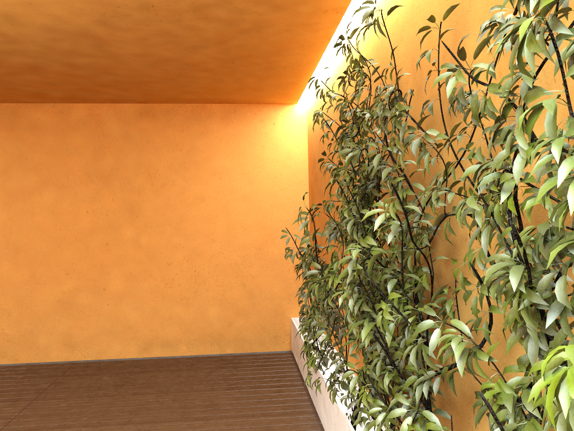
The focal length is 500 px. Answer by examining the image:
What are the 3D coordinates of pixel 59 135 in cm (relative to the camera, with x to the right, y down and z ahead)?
(-265, -93, 579)

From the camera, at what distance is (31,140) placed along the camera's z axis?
5.76 m

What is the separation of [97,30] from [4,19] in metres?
0.59

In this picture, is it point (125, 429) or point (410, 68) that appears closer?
point (410, 68)

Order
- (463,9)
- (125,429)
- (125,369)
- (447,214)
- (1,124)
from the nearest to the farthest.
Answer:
1. (447,214)
2. (463,9)
3. (125,429)
4. (125,369)
5. (1,124)

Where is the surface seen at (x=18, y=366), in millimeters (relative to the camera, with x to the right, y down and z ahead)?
(-3015, 1692, 5587)

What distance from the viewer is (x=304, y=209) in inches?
239

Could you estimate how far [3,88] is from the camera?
511cm

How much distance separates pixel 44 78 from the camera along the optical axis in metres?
4.76

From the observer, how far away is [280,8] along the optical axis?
3.26 meters

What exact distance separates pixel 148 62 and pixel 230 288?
2805 millimetres

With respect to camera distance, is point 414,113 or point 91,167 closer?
point 414,113

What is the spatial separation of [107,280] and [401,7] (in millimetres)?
4602

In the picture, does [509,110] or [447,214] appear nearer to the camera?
[509,110]

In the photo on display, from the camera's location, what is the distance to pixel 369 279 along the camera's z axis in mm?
1601

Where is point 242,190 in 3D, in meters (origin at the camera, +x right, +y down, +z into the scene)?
(-0.54, -0.30, 6.00)

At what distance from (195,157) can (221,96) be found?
819 mm

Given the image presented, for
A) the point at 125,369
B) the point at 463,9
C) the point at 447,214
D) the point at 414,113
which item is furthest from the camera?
the point at 125,369

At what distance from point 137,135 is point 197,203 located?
106 centimetres

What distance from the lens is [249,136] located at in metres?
6.01

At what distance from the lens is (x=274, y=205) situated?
6.04 metres

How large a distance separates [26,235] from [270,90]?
3.27 meters

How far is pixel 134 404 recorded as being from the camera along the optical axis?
4.35 meters
